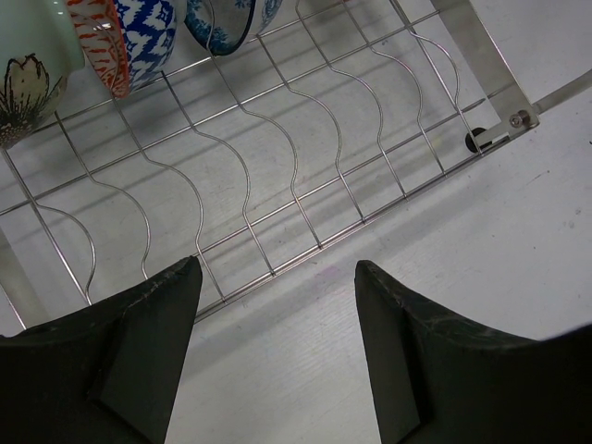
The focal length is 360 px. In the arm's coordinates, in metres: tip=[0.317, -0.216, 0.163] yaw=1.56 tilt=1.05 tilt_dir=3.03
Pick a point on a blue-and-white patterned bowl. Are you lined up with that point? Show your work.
Blue-and-white patterned bowl: at (239, 18)
Spot straight below the gripper: (251, 274)
Offset right in the picture ~ -0.017 m
Offset up in the picture ~ 0.166 m
Picture right, in the arm's axes = (cos(yaw), sin(yaw)) = (cos(1.56), sin(1.56)) = (0.011, 1.000)
Picture up, in the arm's axes = (-sin(yaw), cos(yaw)) = (-1.000, 0.011)
Move = offset right * picture right + offset up * picture up = -0.017 * (0.011, 1.000) + 0.166 * (-1.000, 0.011) = (-0.166, -0.015) m
Goal = tip + move = (0.317, -0.216) + (-0.166, -0.015) = (0.151, -0.231) m
Distance to move = sqrt((-0.166)**2 + (-0.015)**2) = 0.167 m
Lined up (within 0.02 m)? 0.167 >= 0.02, so no
